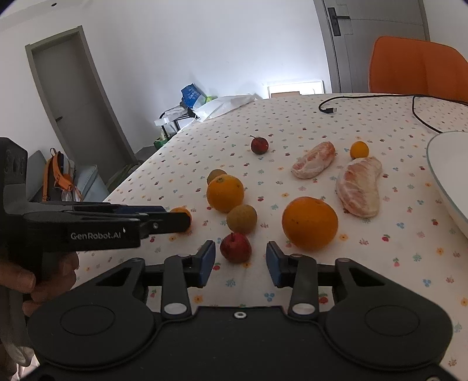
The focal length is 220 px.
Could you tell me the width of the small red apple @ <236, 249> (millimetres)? roughly 25 millimetres
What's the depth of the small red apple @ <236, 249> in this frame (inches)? roughly 6.5 inches
